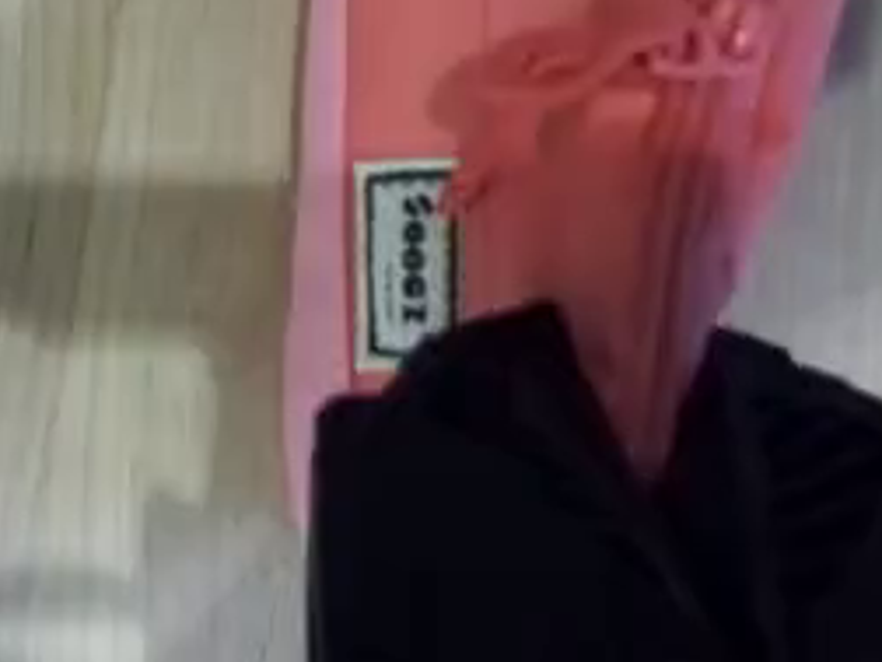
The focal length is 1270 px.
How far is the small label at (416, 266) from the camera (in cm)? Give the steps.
Physical span ≈ 1.6 cm
Endpoints: (355, 266), (456, 266)
Apparent span = 456 − 355 = 101 px
Depth = focal length × physical span / apparent span = 1270 × 1.6 / 101 = 20.1 cm
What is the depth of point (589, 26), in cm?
19.1
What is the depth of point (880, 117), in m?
0.276
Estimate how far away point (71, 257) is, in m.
0.261
